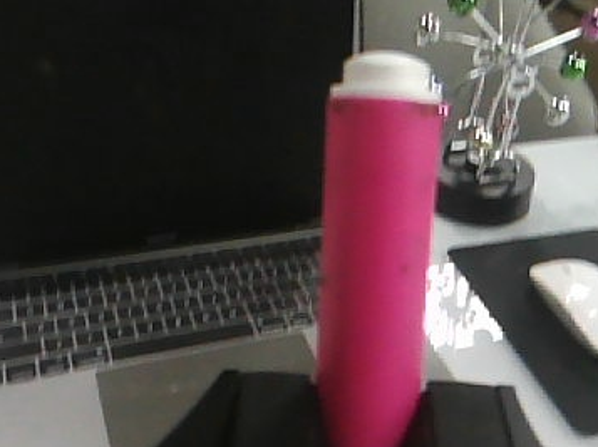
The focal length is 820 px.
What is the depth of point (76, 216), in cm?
59.0
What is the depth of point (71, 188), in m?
0.580
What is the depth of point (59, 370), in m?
0.511
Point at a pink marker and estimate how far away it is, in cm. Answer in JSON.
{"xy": [384, 116], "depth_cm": 9.8}
